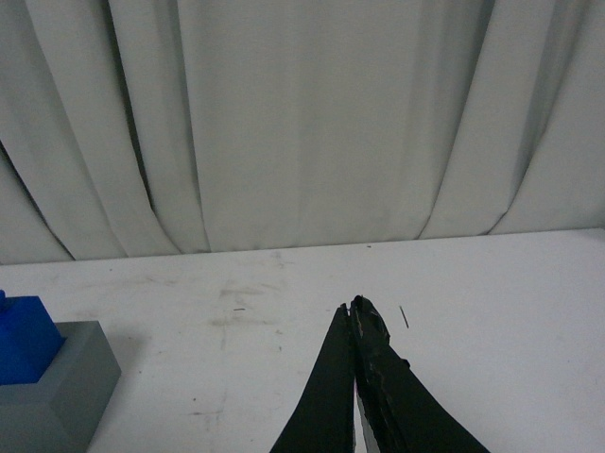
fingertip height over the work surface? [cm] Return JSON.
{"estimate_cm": 26.9}

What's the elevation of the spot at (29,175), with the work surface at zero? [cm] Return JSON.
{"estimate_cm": 15.8}

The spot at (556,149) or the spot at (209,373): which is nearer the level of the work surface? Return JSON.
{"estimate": "spot at (209,373)"}

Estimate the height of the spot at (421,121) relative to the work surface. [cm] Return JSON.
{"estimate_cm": 20.5}

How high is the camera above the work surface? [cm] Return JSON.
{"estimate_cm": 34.1}

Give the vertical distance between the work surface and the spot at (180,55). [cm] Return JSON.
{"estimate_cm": 29.1}

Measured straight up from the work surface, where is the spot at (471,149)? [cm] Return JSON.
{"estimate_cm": 16.7}

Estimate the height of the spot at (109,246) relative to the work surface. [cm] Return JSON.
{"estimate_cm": 2.7}

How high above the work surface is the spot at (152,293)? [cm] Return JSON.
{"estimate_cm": 0.0}

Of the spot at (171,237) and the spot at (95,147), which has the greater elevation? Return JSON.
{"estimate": "spot at (95,147)"}

